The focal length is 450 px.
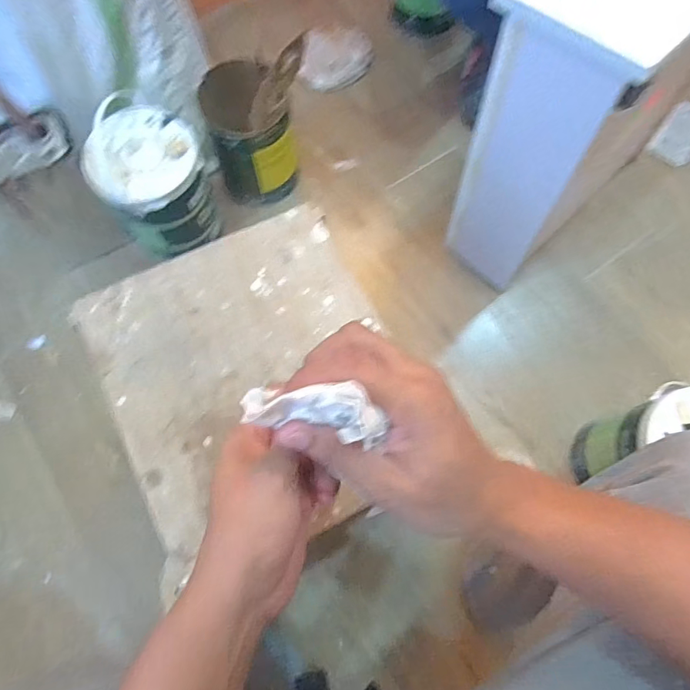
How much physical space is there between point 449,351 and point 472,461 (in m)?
0.626

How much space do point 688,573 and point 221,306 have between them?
46.1cm

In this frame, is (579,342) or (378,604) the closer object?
(378,604)

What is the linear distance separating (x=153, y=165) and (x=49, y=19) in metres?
0.236

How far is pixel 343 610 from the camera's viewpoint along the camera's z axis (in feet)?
2.326

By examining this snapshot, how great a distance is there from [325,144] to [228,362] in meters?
0.678

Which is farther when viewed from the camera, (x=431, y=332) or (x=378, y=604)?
(x=431, y=332)

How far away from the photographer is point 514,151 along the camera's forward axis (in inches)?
24.68

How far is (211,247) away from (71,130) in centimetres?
38.1

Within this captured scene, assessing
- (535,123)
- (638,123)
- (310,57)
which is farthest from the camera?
(310,57)

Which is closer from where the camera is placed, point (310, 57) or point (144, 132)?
point (144, 132)

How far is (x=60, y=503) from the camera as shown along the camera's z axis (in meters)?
0.760

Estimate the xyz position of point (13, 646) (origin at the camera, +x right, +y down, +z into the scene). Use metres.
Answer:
(-0.505, 0.458, 0.686)

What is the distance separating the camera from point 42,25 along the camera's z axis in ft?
2.155

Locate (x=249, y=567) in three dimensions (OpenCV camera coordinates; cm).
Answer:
(-5.1, 11.9, 24.0)

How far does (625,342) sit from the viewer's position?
0.845 meters

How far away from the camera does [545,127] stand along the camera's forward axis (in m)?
0.565

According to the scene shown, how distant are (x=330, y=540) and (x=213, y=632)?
51.9 cm

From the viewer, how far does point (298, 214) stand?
1.826 feet

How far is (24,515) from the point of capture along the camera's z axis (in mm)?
750

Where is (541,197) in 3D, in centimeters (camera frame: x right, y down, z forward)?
(28.3, -21.2, 65.0)

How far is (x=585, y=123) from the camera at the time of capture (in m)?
0.521

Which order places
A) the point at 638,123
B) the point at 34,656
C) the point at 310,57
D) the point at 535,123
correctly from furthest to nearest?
the point at 310,57, the point at 638,123, the point at 34,656, the point at 535,123
